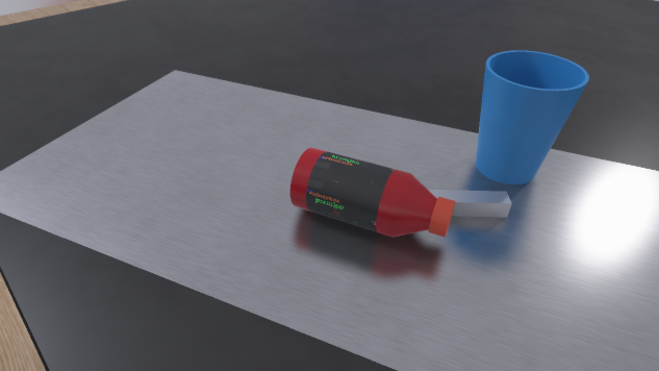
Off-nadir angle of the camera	51°
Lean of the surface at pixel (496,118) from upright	7°
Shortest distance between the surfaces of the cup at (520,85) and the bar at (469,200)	31 millimeters
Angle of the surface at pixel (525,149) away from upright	7°
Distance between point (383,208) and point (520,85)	151 millimeters
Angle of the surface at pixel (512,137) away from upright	7°
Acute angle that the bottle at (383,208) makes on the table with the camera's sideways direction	25°
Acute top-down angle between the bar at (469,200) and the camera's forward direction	87°
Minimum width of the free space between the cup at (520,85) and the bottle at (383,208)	88 millimeters
